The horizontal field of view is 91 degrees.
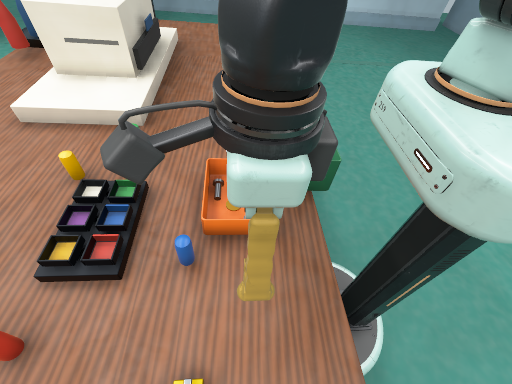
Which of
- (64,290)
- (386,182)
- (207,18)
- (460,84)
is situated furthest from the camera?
(207,18)

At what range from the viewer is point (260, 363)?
1.120 ft

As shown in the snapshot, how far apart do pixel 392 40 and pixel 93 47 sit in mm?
4459

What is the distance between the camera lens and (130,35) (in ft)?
2.33

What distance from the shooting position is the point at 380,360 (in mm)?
1010

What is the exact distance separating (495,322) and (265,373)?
1387mm

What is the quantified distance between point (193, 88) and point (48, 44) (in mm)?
385

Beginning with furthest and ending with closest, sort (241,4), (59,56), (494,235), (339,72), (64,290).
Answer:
(339,72) > (59,56) > (64,290) > (494,235) > (241,4)

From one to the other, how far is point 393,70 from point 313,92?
0.27m

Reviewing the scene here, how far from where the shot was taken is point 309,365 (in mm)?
344

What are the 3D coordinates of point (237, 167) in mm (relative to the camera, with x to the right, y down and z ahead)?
(-10, -13, 133)

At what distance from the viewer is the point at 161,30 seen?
104.3 centimetres

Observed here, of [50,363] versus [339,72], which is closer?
[50,363]

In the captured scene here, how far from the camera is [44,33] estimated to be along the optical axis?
0.66 metres

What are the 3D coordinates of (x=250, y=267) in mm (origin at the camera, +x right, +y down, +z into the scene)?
(-4, 55, 186)

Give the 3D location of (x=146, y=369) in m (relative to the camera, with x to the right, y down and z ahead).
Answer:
(-0.141, 0.229, 0.327)

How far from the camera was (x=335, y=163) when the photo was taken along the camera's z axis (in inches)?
19.79

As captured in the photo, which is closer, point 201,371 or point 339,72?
point 201,371

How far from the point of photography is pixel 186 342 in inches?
13.81

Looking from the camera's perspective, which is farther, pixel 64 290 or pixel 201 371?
pixel 64 290

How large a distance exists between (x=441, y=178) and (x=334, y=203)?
1.34 meters

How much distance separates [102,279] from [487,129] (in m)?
0.52

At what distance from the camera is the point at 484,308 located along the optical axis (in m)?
1.19
